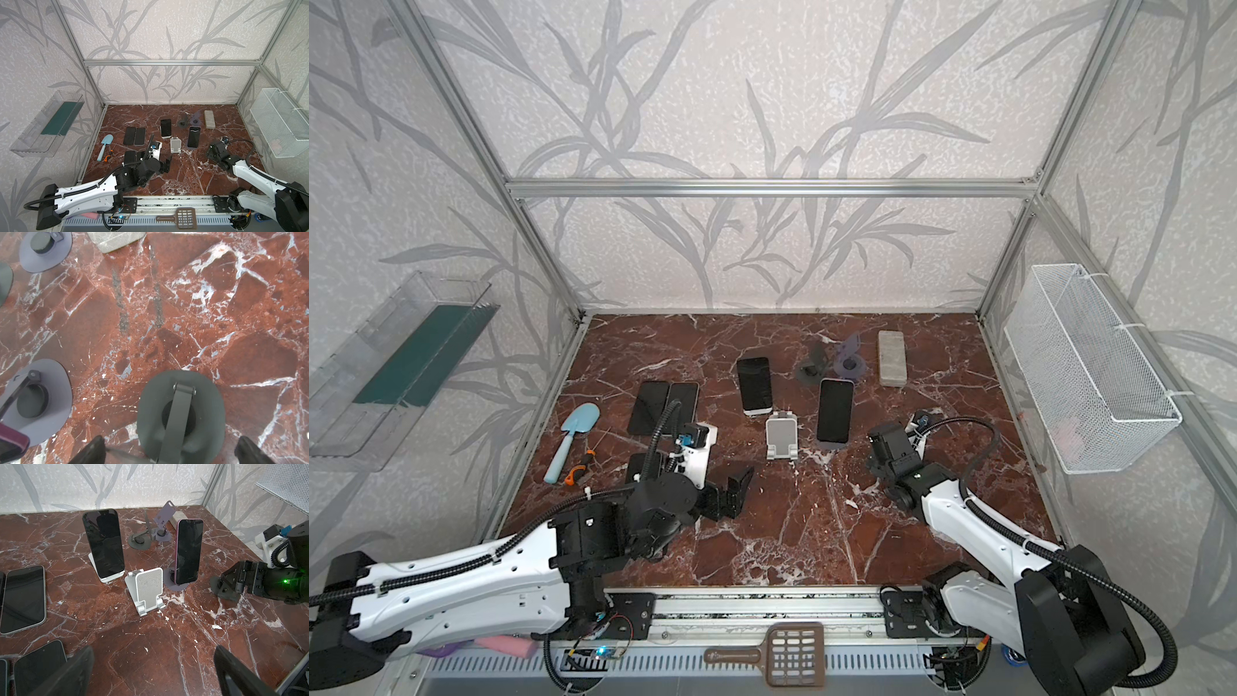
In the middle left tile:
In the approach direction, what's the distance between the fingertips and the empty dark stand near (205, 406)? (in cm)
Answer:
4.9 cm
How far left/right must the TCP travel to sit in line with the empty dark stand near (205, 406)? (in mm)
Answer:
right: 32 mm
